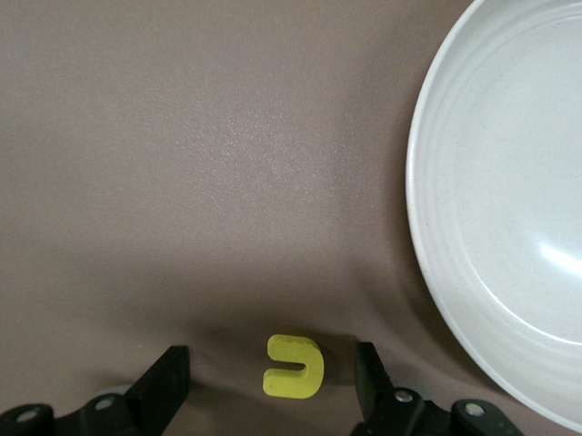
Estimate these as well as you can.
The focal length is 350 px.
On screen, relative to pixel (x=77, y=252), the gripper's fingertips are lower.
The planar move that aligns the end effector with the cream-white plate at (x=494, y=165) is 10cm right and 9cm up.
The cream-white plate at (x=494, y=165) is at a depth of 15cm.
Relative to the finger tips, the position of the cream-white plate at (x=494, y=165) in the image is higher.
